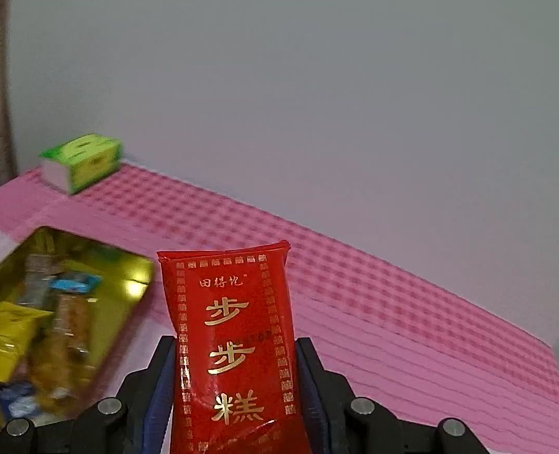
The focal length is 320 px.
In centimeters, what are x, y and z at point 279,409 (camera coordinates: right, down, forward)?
(0.2, 6.3, 9.8)

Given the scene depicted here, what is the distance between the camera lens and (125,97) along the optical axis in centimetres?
53.5

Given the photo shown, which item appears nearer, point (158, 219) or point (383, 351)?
point (383, 351)

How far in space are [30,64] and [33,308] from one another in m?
0.698

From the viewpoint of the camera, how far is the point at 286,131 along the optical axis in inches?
19.38

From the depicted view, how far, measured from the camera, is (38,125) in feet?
2.087

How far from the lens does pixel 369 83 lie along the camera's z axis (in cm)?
41.9

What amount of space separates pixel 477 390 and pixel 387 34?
0.515 meters

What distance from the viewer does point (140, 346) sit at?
29.1cm

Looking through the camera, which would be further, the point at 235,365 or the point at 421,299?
the point at 421,299

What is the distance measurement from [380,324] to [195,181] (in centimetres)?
40.9

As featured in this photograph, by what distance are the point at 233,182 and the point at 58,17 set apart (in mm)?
570

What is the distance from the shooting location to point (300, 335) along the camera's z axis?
36.2cm

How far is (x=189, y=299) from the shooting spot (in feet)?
0.402

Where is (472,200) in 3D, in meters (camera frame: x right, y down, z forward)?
(0.313, -0.051, 0.447)

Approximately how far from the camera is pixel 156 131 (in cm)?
55.7

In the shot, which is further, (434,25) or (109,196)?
(109,196)

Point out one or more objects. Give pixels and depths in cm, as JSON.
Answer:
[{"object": "worktop", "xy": [419, 353], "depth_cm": 38.8}, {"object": "red packet", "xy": [232, 368], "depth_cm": 10.6}]
